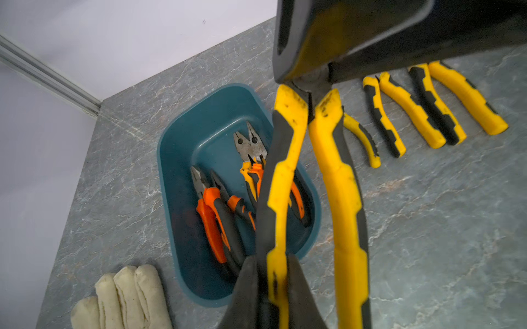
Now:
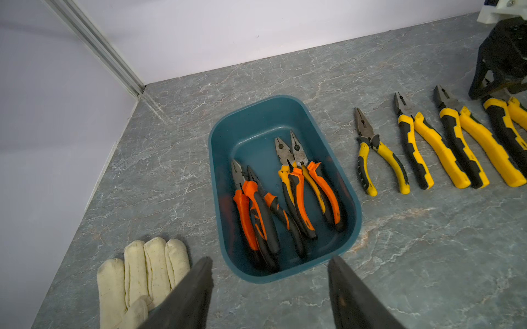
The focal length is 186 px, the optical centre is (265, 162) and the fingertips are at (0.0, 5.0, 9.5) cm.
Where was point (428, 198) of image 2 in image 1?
[403, 166]
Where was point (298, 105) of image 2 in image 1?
[247, 91]
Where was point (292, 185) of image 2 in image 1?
[254, 183]
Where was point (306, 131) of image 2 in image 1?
[263, 118]
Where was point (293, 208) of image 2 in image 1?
[257, 208]
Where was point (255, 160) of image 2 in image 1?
[218, 161]
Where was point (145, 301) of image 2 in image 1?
out of view
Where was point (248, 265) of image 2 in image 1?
[219, 281]
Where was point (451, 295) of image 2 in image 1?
[435, 271]
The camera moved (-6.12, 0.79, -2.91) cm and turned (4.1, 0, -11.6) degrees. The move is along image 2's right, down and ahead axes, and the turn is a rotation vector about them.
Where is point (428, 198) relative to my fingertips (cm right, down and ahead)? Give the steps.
In image 1: (403, 166)
Lens distortion: small
Without the rotation = (403, 166) rotated by (-4.1, 0, 11.6) degrees = (399, 207)
Shift in x = 399 − 428 = -29 px
Pixels from centre = 399 − 265 = 134 px
Depth = (focal length × move right − pixels from centre × move ahead) / shift = (186 × (-6.12) − 134 × (-2.91)) / (-29) = (-1138.32 − (-389.94)) / (-29) = -748.38 / (-29) = 25.8 cm
Right of the camera ≈ 22.7 cm
Down from the camera ≈ 4.8 cm
Offset = (right, down, depth) − fingertips = (22.7, 4.8, 25.8) − (0.0, 5.0, 9.5) = (22.7, -0.2, 16.3) cm
Is that point where the fingertips would close? no
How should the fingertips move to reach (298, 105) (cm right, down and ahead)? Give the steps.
In image 1: (247, 91)
Lens distortion: small
Without the rotation = (247, 91) rotated by (-4.1, 0, 11.6) degrees = (260, 104)
Shift in x = 260 − 298 = -38 px
Pixels from centre = 260 − 265 = -5 px
Depth = (focal length × move right − pixels from centre × move ahead) / shift = (186 × (-6.12) − (-5) × (-2.91)) / (-38) = (-1138.32 − 14.55) / (-38) = -1152.87 / (-38) = 30.3 cm
Right of the camera ≈ 5.4 cm
Down from the camera ≈ -8.7 cm
Offset = (right, down, depth) − fingertips = (5.4, -8.7, 30.3) − (0.0, 5.0, 9.5) = (5.4, -13.7, 20.8) cm
Is that point where the fingertips would close? no
